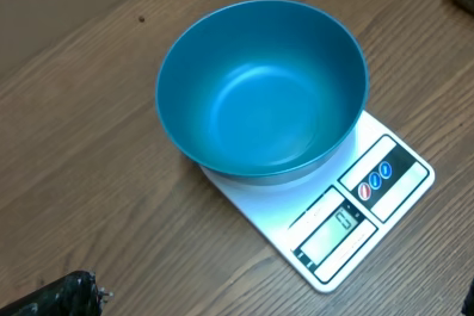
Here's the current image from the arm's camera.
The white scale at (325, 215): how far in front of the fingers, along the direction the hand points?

Roughly 0.210 metres

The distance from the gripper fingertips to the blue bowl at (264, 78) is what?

Roughly 0.303 metres

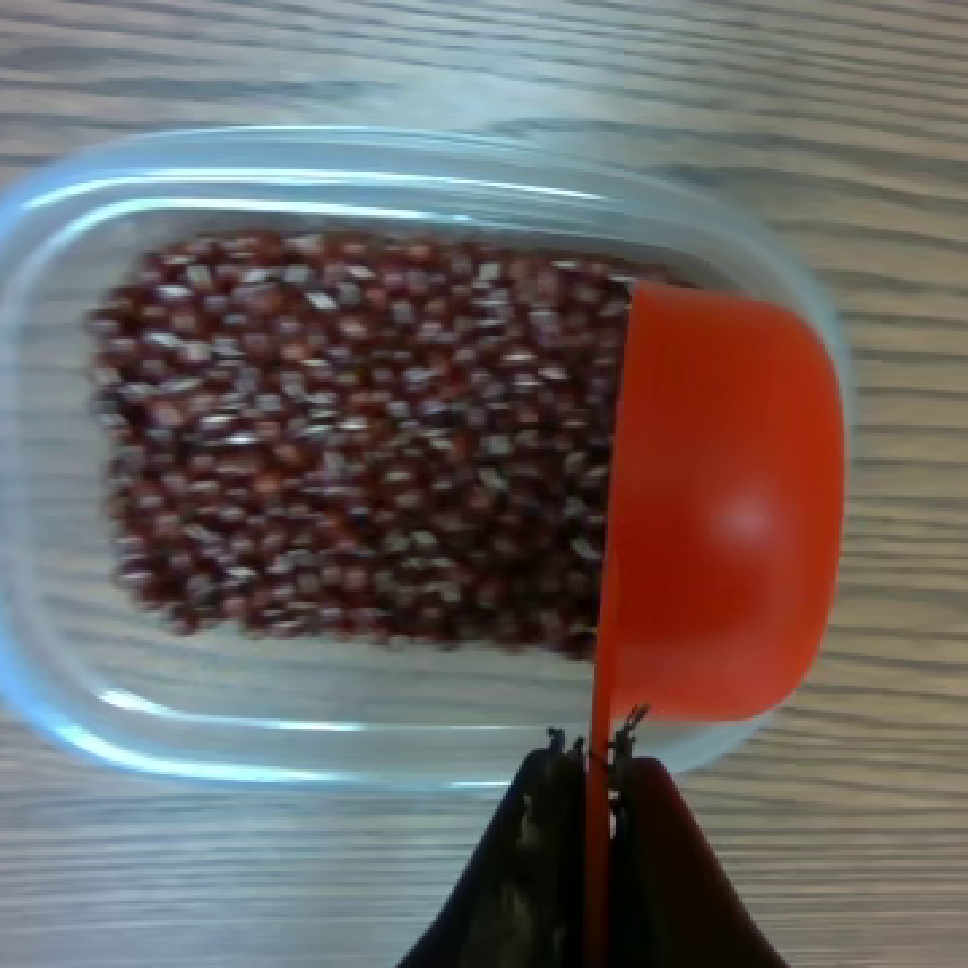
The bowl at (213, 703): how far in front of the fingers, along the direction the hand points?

Roughly 0.118 metres

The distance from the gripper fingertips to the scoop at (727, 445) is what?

Roughly 0.041 metres

